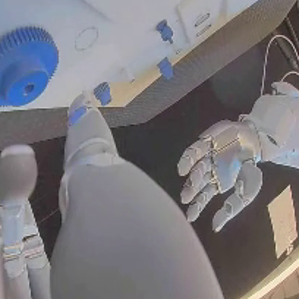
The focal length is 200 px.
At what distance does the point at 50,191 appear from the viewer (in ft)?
2.782

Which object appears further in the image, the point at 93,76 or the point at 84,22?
the point at 93,76

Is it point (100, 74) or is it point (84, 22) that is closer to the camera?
point (84, 22)

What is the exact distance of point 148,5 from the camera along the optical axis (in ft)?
0.596

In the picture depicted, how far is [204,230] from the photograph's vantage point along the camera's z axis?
44.39 inches

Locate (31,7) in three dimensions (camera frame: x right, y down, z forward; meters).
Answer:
(-0.064, -0.075, 0.099)

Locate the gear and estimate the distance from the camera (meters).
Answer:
(22,64), 0.108 meters

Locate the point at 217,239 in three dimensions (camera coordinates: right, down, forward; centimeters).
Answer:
(42.0, 39.1, 112.6)

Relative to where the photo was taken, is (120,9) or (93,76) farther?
(93,76)

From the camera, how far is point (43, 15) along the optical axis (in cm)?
11.1

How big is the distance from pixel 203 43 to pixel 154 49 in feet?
0.502

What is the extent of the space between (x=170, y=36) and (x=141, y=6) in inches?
2.44

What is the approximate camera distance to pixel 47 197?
81.6 centimetres

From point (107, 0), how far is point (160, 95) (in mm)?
432

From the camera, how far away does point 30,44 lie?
10.7 cm

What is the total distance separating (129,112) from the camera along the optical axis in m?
0.523

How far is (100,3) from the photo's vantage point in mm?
132

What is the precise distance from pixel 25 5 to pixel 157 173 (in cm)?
105.7
